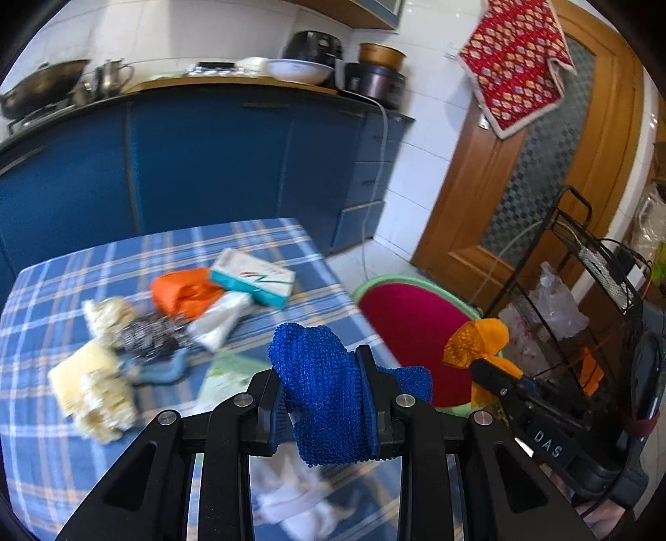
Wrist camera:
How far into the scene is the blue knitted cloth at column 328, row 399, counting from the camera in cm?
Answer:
8.9 centimetres.
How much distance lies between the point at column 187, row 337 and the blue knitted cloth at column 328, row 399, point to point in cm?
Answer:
17.5 centimetres.
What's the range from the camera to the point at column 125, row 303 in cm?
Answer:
19.1 centimetres.
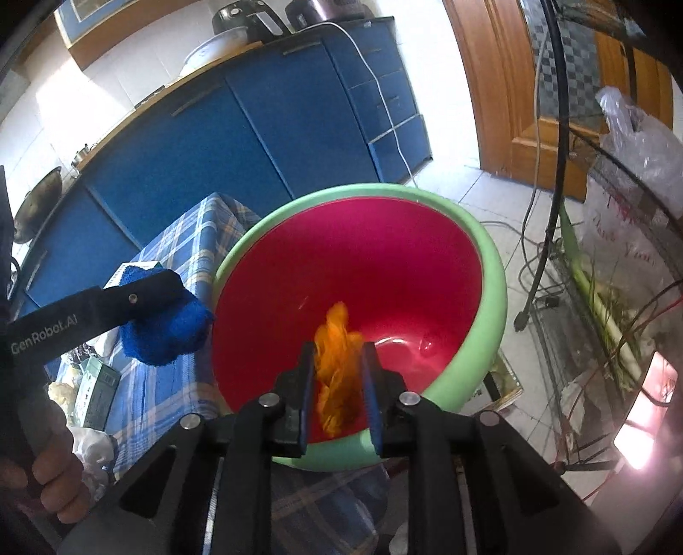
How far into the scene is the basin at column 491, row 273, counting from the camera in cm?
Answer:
12.2 centimetres.
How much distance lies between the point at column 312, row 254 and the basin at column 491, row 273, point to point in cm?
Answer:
20.8 centimetres.
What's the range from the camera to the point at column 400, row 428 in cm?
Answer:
6.9 centimetres.
